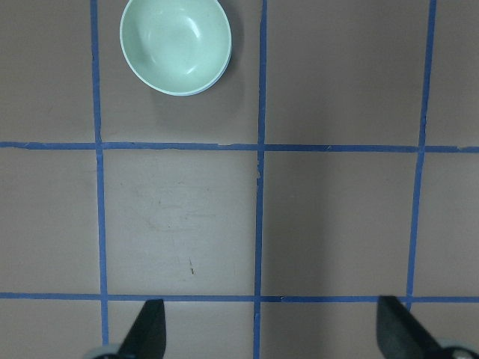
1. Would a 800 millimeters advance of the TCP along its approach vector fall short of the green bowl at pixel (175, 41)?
nope
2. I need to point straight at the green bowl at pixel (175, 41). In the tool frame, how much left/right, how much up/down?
left 4 inches, then up 9 inches
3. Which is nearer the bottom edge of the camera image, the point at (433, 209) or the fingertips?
the fingertips
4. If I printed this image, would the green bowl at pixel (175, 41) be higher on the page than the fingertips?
yep
